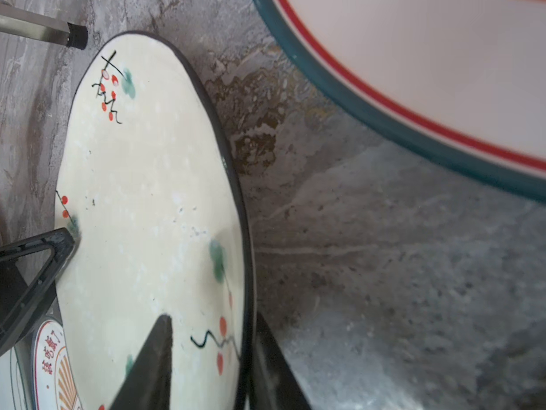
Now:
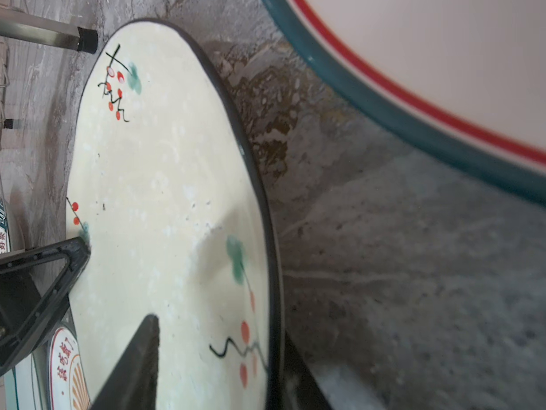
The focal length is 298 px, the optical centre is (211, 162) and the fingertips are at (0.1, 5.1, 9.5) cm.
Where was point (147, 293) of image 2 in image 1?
[134, 287]
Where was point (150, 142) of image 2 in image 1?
[141, 145]
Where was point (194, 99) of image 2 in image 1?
[184, 111]
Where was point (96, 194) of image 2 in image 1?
[86, 189]
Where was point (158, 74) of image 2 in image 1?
[152, 83]
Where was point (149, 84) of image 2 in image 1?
[143, 90]
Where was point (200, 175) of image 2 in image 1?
[188, 182]
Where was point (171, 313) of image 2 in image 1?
[156, 306]
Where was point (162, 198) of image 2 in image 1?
[152, 199]
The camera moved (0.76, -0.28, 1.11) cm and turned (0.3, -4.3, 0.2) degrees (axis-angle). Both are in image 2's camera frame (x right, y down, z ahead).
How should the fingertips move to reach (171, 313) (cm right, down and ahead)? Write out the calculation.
Match in image 1: (156, 306)
Lens distortion: small
Corrected for the turn = (156, 306) rotated by (-0.3, 4.3, -0.2) degrees = (179, 307)
Parallax in x = 179 - 171 = 8 px, too small to triangulate
Depth by eye ≈ 13.9 cm
Right of the camera ≈ -1.8 cm
Down from the camera ≈ 6.6 cm
From the fingertips = (right, down, depth) - fingertips = (-1.8, 6.6, 13.9) - (0.1, 5.1, 9.5) = (-1.9, 1.5, 4.4) cm
Between the fingers? no
